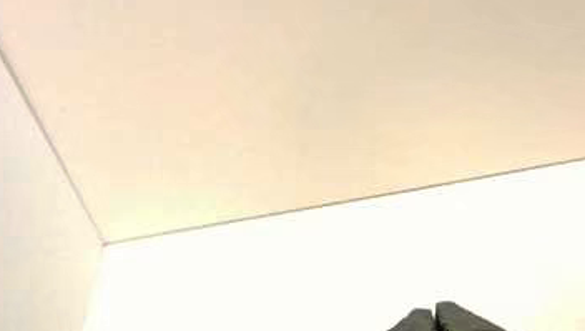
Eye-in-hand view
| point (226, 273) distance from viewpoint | 61.4 cm. |
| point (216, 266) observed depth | 62.2 cm. |
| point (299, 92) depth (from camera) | 57.6 cm. |
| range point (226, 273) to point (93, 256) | 12.2 cm. |
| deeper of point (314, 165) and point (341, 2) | Point (314, 165). |
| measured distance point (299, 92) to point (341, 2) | 8.1 cm. |
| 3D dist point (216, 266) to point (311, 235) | 8.4 cm. |
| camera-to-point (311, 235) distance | 62.4 cm. |
